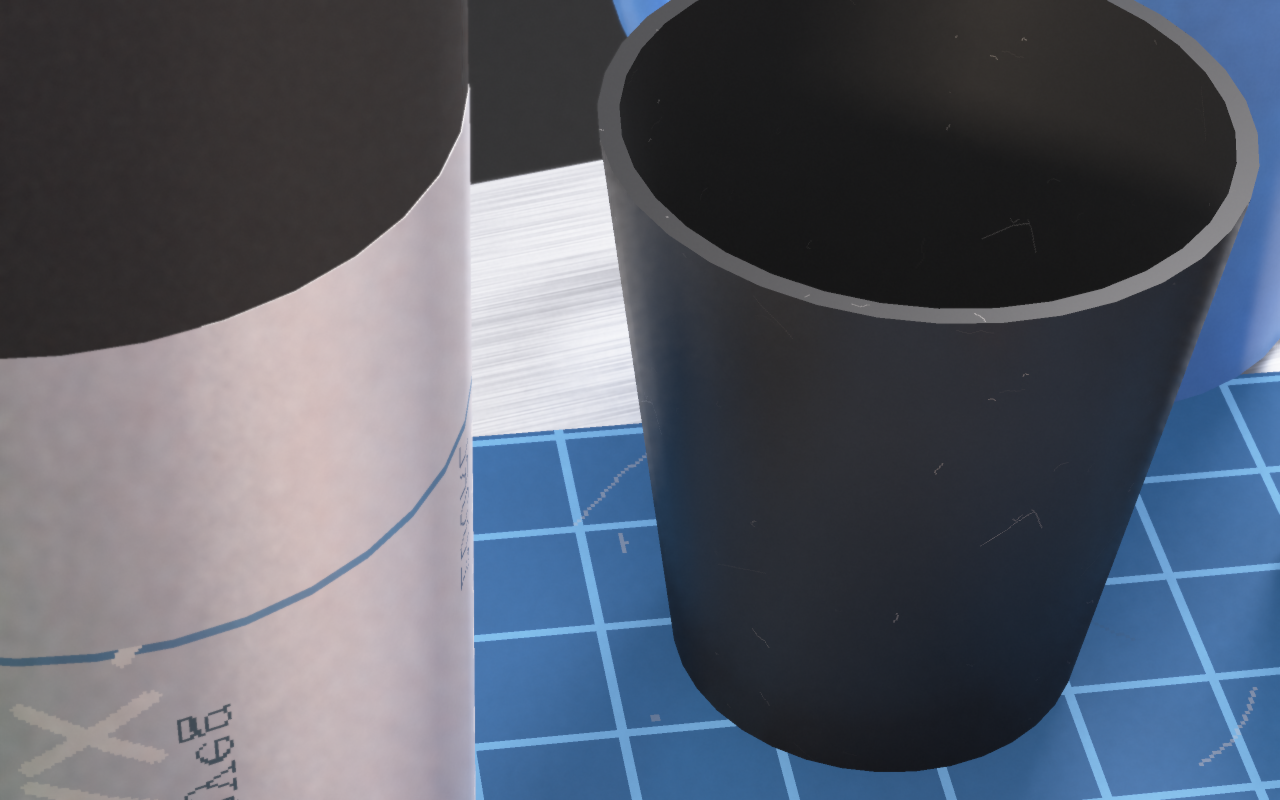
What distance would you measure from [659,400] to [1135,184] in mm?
79

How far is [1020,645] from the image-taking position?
44.1 cm

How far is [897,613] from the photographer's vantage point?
429mm

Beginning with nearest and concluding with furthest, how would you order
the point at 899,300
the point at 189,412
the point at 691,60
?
the point at 189,412 < the point at 691,60 < the point at 899,300

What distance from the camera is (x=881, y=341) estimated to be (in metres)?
0.389

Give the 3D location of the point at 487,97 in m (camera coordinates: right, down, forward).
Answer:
(-0.098, -0.194, 1.982)

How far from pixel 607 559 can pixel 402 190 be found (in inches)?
7.87

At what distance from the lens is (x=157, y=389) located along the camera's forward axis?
0.941 feet

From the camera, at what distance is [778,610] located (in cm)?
43.6

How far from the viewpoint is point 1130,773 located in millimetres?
458

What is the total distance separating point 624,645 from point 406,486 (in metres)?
0.160

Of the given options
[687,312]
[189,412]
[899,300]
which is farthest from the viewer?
[899,300]

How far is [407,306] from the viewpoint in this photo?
306 millimetres

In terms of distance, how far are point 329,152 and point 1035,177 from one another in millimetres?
200

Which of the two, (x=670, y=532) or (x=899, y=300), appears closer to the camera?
(x=670, y=532)

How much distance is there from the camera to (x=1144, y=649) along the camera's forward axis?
478 millimetres

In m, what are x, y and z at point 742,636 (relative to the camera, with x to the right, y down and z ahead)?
(0.015, 0.034, 0.446)

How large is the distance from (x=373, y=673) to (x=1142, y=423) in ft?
0.439

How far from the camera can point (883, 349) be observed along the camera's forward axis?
39.0 cm

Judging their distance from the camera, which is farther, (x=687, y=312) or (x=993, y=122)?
(x=993, y=122)

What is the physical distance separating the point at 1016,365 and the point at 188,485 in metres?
0.133

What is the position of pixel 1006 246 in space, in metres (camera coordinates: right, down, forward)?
(0.056, -0.023, 0.471)
